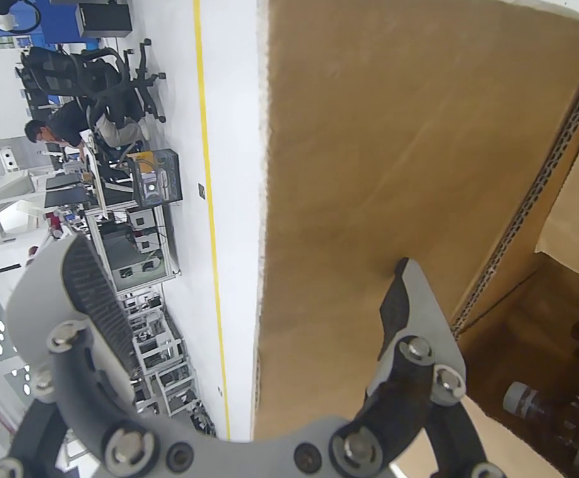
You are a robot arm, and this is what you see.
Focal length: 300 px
A string stretched from the point at (574, 218) to the point at (538, 326) would measure nineteen centimetres.
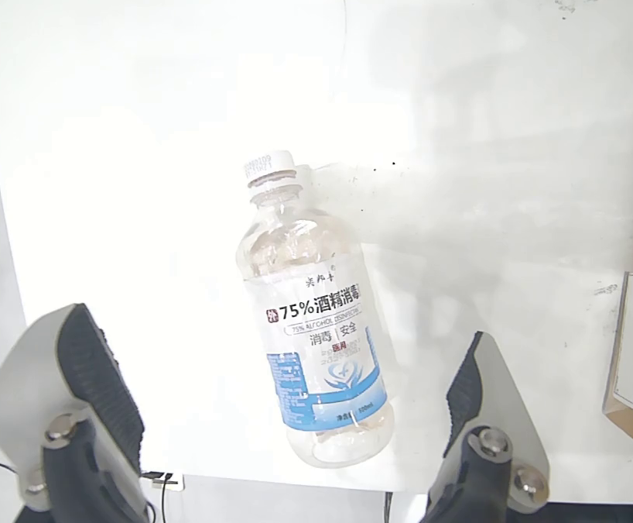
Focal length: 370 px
A string stretched from the point at (588, 376) to the counter located at (152, 59) would measure thirty-five centimetres.
